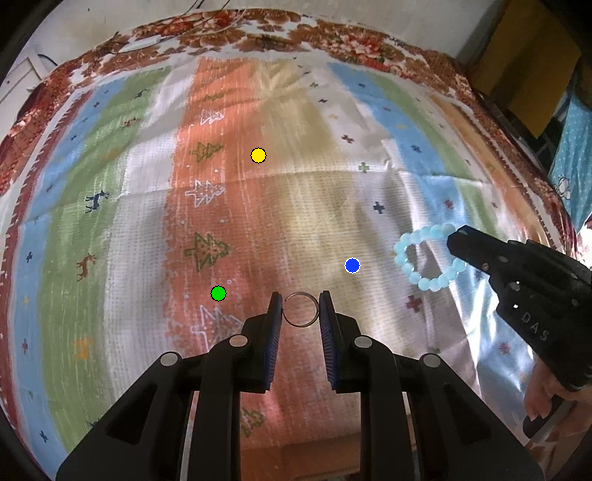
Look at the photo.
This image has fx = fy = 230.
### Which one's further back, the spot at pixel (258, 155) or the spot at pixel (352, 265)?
The spot at pixel (258, 155).

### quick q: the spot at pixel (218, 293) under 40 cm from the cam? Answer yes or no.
Yes.

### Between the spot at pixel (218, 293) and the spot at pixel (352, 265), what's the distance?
12.6 cm.

